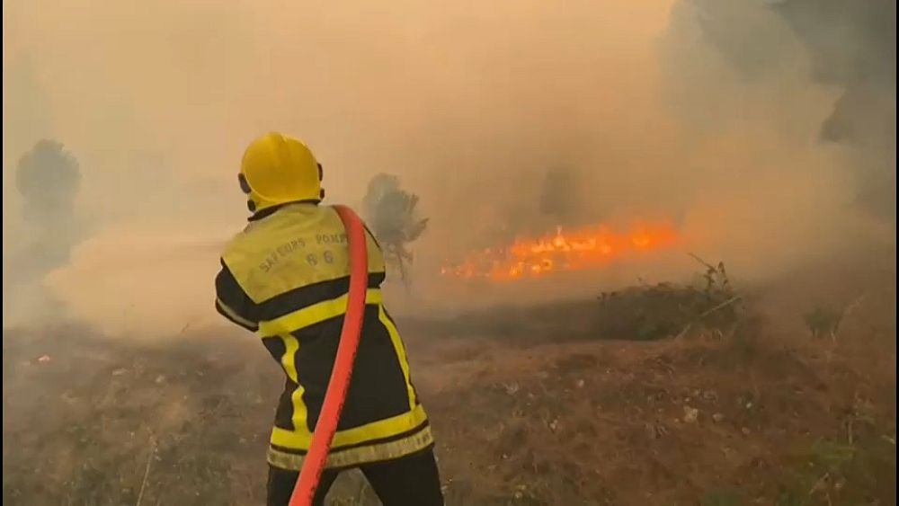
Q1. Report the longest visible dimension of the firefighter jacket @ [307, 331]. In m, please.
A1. It measures roughly 0.847 m.

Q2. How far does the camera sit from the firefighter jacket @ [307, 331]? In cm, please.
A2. Somewhere near 484.0 cm.

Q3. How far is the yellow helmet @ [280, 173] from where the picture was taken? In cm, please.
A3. About 498.5 cm.

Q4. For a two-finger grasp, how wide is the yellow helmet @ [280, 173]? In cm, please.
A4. 22.3 cm or so.

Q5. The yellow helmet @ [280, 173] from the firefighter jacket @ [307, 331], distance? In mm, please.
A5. About 522 mm, straight-line.

